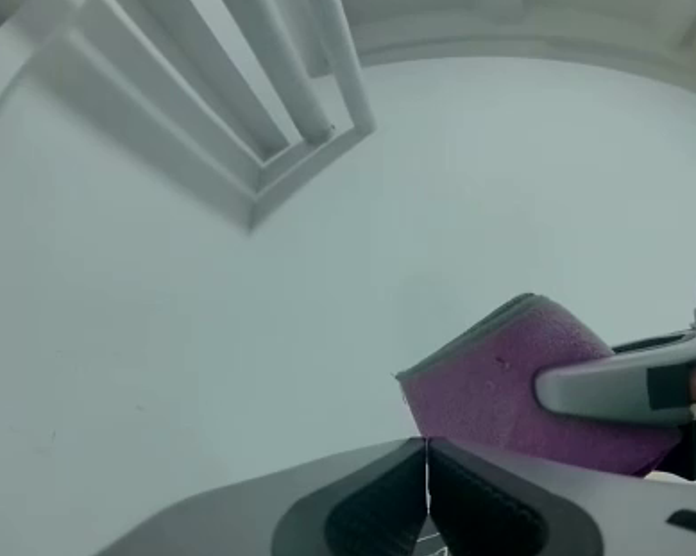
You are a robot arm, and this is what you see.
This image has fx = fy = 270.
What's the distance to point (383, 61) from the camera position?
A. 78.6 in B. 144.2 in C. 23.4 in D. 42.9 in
D

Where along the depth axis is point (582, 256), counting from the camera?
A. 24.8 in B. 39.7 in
A

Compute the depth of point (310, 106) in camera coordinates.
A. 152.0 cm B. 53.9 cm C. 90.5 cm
C

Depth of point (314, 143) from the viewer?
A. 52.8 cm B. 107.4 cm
B

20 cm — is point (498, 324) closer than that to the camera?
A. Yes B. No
A

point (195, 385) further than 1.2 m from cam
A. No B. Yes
A

